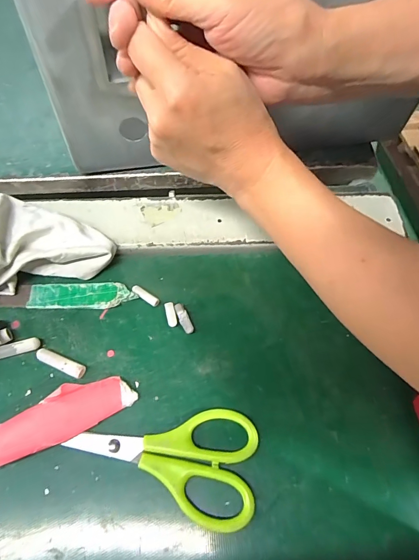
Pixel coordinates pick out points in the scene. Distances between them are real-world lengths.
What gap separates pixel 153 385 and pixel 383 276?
5.70 inches

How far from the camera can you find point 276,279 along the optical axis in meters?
0.27

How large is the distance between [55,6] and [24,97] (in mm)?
207

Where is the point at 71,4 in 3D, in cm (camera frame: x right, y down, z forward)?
(-8.2, -16.2, 20.0)

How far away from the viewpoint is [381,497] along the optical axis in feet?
0.66

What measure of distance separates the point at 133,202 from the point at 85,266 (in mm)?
67

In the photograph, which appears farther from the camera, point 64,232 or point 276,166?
point 64,232

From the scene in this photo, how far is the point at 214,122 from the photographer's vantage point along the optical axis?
0.19 metres

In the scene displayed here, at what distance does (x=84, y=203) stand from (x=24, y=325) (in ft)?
0.34

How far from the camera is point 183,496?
0.633 feet

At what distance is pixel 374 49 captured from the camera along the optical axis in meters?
0.20

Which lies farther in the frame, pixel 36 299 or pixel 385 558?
pixel 36 299

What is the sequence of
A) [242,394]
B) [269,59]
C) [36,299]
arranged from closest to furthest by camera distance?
[269,59] → [242,394] → [36,299]

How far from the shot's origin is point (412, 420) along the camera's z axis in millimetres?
230

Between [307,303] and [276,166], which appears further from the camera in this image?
[307,303]

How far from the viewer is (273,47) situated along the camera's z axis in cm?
17.9

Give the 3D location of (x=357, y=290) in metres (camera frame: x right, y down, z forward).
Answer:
(0.074, 0.005, 0.187)

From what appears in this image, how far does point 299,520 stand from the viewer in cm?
19.6

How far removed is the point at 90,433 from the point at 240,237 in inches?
6.53

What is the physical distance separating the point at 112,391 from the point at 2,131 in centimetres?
29.5

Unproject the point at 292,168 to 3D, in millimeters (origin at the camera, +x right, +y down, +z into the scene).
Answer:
(45, -62, 198)

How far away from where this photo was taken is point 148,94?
0.19 meters

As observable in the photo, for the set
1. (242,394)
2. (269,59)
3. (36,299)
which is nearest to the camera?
(269,59)
